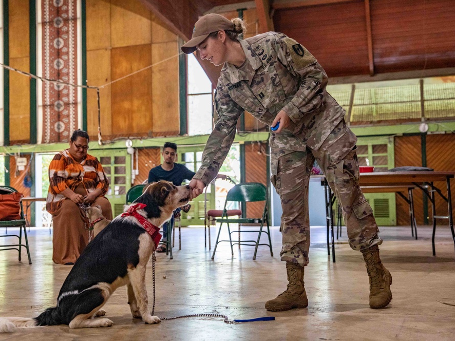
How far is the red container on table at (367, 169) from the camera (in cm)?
524.2
